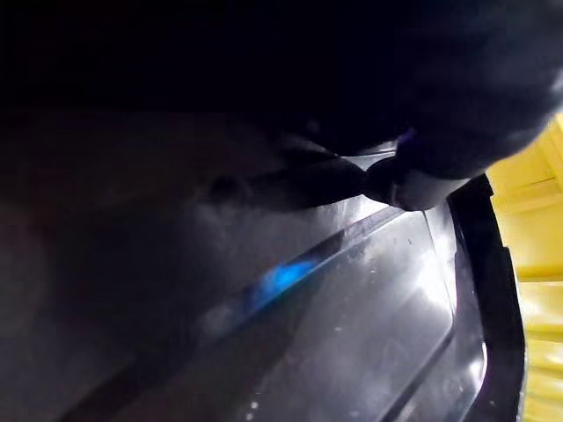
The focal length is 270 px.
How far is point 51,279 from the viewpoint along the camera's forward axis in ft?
0.161

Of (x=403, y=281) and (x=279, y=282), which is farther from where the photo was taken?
(x=403, y=281)

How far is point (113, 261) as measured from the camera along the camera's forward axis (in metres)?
0.055

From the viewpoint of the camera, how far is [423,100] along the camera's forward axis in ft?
0.155

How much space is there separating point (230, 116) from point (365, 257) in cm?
6.9

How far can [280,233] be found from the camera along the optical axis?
0.262ft

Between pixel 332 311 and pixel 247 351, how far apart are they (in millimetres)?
32

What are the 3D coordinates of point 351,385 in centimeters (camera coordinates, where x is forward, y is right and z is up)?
(9.4, 2.2, -5.4)

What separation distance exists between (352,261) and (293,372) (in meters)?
0.043

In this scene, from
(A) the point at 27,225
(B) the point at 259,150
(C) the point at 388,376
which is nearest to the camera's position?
(A) the point at 27,225

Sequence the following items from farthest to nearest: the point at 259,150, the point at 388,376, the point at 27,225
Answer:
the point at 388,376 > the point at 259,150 > the point at 27,225

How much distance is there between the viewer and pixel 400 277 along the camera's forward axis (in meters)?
0.120

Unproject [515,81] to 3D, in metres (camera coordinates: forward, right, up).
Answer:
(0.037, 0.031, 0.020)

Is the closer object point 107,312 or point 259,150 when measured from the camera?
point 107,312

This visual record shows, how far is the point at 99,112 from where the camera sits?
5.6cm

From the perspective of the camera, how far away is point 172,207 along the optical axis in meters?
0.063

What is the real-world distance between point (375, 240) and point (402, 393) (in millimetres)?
66

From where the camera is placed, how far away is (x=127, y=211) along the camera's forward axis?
58 millimetres

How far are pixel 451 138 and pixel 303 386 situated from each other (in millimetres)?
73

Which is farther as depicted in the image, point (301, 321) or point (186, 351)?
point (301, 321)

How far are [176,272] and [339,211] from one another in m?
0.058

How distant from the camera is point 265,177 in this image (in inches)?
3.09

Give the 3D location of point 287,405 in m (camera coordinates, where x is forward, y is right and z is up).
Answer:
(0.076, 0.000, -0.049)
